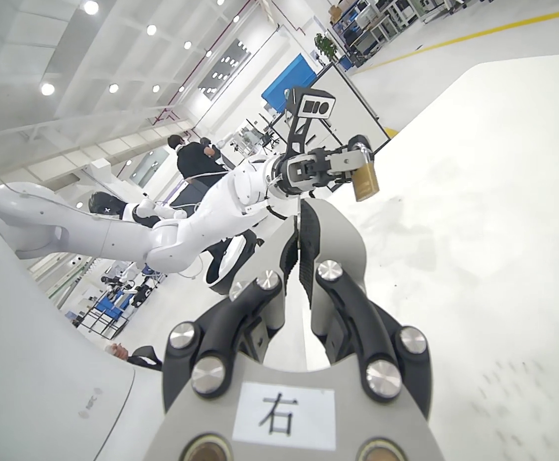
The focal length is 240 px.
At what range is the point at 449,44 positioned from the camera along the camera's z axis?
8.137 feet

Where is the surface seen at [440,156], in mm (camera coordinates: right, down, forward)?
(277, -126, 385)

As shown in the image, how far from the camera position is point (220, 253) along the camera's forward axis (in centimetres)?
248.2

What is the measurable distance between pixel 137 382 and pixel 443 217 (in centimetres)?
50.4

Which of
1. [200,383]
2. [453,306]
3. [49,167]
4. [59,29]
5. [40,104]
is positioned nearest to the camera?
[200,383]

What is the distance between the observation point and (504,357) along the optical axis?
0.583 ft

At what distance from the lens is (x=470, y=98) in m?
0.407

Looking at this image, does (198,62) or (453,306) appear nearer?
(453,306)

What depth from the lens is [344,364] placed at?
64 millimetres

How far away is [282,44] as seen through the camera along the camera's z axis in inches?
203.68

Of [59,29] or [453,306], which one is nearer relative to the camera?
[453,306]

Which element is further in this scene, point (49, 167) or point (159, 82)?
point (159, 82)

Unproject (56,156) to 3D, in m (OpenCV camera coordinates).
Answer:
(-3.914, -1.281, 4.051)

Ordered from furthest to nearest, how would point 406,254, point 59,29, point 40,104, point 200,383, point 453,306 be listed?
point 40,104
point 59,29
point 406,254
point 453,306
point 200,383

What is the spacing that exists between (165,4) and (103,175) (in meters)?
3.153

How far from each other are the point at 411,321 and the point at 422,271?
2.52 inches

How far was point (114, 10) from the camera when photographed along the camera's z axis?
293.4 centimetres

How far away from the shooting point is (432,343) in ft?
0.755

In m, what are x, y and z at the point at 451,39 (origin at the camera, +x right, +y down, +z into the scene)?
(2.064, -2.279, 2.516)

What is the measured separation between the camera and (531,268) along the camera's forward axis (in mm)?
196

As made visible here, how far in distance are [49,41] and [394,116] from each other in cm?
420.8

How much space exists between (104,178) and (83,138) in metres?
0.841

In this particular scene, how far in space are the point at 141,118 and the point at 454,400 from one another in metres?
6.735
